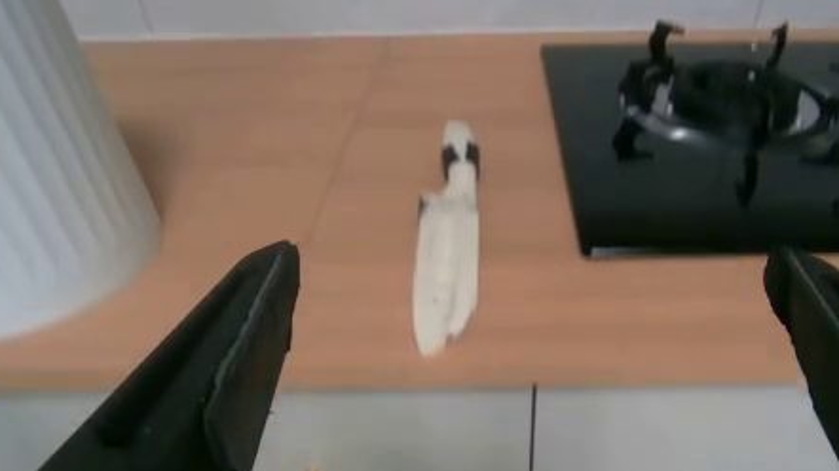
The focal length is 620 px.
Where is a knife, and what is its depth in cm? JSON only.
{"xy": [443, 270], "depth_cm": 37.2}
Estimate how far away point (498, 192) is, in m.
0.455
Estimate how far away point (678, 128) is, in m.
0.527
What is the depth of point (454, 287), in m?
0.369
